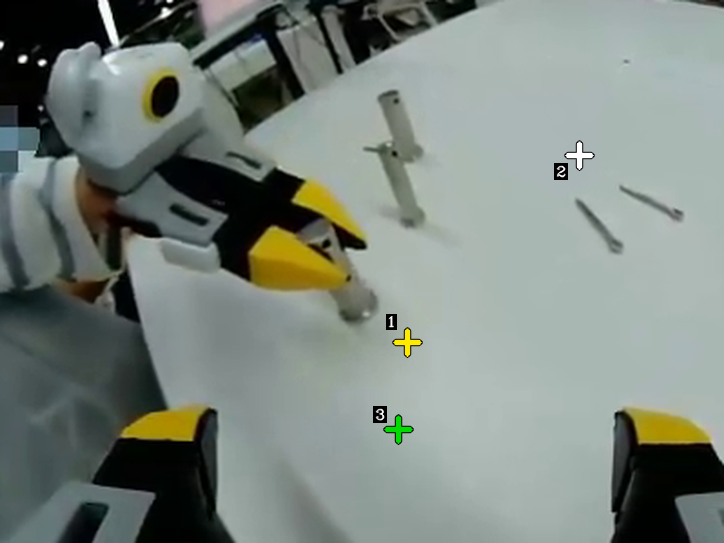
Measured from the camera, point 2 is 26 centimetres away.
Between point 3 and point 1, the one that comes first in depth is point 3.
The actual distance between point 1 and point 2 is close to 20 centimetres.
